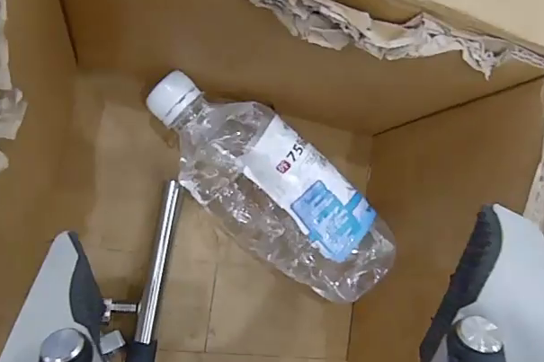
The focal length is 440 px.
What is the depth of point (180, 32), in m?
0.206
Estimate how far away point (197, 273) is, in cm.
29.0
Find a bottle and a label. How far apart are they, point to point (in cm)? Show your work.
Bottle: at (270, 188), depth ≈ 25.3 cm
Label: at (330, 211), depth ≈ 25.8 cm
Gap in the image plane ≈ 3.8 cm
Depth gap = 25.8 − 25.3 = 0.5 cm
Total distance = √(gap in the image plane² + depth gap²) = √(3.8² + 0.5²) = 3.8 cm
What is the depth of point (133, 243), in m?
0.277
